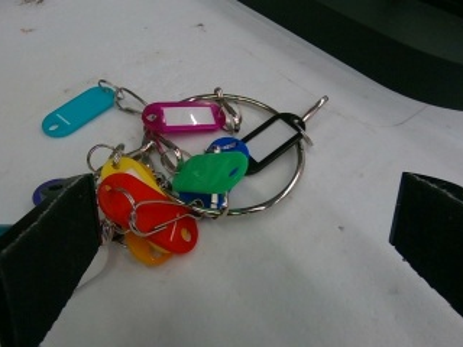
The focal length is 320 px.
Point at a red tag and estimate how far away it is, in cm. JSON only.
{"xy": [125, 191], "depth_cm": 12.0}
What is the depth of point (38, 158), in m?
0.169
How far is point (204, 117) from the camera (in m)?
0.180
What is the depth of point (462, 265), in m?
0.070
